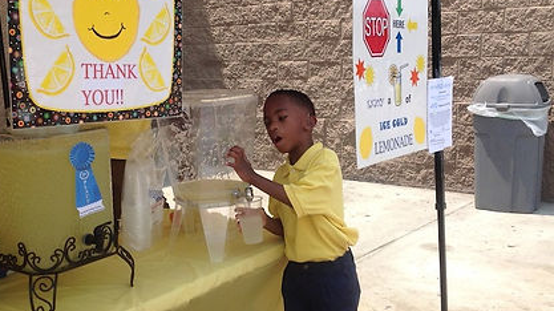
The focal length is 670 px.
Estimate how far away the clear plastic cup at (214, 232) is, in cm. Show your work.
Edge pixels: (210, 204), (221, 261)
Actual span ≈ 21.7 cm
Span in pixels = sqrt((221 - 210)^2 + (261 - 204)^2) = 58 px
Distance = focal length * actual span / span in pixels = 670 * 21.7 / 58 = 250.7 cm
